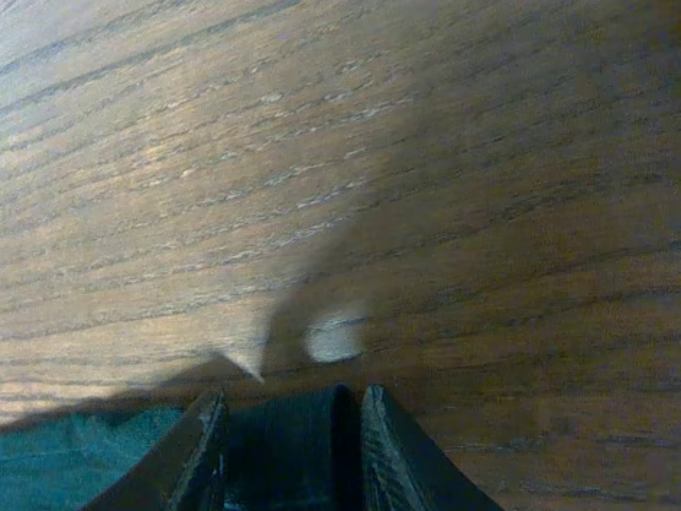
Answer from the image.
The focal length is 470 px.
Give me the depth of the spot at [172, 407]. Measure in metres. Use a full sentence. The depth of the spot at [172, 407] is 0.118 m.
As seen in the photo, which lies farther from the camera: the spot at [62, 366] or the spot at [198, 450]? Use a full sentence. Between the spot at [62, 366] and the spot at [198, 450], the object deeper in the scene is the spot at [62, 366].
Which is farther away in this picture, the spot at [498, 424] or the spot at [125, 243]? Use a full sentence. Between the spot at [498, 424] and the spot at [125, 243], the more distant from the lens is the spot at [125, 243].
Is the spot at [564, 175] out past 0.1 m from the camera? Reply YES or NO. NO
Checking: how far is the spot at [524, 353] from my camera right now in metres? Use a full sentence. The range from the camera to the spot at [524, 353] is 0.088 m.
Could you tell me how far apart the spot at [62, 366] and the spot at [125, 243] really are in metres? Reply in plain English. Straight-line distance, the spot at [62, 366] to the spot at [125, 243]: 0.046 m.
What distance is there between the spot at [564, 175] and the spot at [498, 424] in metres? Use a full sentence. The estimated distance from the spot at [498, 424] to the spot at [564, 175] is 0.047 m.
